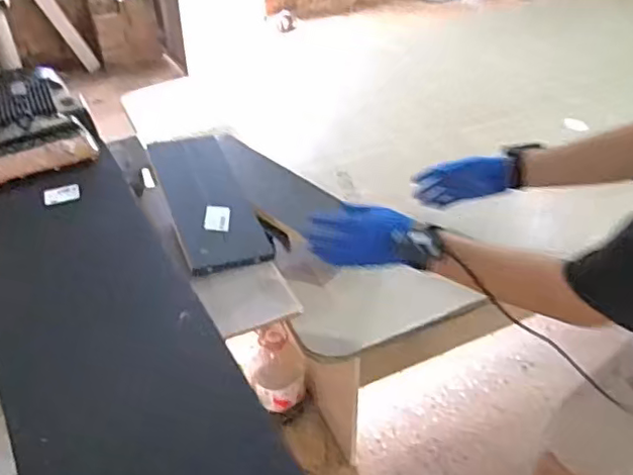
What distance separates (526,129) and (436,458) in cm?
104.5

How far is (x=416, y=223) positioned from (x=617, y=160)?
0.411 meters

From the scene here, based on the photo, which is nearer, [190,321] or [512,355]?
[190,321]

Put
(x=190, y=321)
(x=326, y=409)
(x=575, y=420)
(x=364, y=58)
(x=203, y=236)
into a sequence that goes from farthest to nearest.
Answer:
(x=364, y=58), (x=326, y=409), (x=575, y=420), (x=203, y=236), (x=190, y=321)

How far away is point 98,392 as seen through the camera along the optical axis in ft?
2.487

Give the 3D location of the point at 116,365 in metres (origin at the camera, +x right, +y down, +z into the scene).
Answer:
(-0.268, 0.171, 0.785)

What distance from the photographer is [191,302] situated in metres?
0.897

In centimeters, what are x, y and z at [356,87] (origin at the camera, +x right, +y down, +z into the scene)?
(14.6, -54.7, 219.7)

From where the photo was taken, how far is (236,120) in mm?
1797

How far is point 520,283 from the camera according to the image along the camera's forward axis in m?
0.877

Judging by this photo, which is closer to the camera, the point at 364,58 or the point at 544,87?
the point at 544,87

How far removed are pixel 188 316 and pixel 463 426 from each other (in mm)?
1491

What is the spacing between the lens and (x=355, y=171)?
149.6 centimetres

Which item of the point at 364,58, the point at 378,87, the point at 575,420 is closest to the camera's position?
the point at 575,420

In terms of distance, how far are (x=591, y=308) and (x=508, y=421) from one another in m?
1.378

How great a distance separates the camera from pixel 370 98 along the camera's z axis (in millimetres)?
2059

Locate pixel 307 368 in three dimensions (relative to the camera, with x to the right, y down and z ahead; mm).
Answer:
(-31, 428, 1960)

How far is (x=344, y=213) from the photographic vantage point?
97.6cm

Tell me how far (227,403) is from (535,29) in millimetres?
1938

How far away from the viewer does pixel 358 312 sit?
108.0 centimetres

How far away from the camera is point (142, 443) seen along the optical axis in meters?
0.729

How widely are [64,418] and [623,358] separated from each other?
0.985 metres

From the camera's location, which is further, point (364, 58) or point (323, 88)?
point (364, 58)
